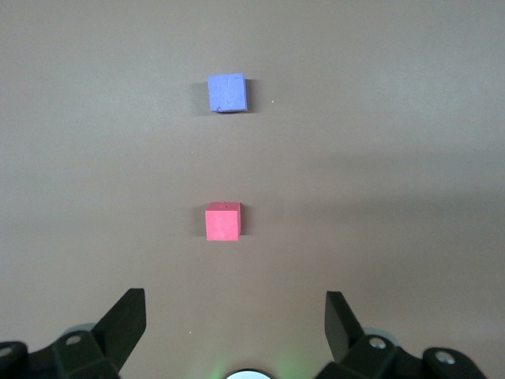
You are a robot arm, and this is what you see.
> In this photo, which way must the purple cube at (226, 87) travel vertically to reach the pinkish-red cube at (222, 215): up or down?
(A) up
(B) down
(B) down
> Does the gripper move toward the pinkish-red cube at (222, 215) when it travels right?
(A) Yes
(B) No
(B) No
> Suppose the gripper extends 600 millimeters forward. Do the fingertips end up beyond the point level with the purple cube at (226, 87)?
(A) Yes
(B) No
(A) Yes
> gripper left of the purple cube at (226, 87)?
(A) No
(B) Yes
(A) No
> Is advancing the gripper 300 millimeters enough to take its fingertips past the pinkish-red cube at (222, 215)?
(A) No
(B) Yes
(A) No
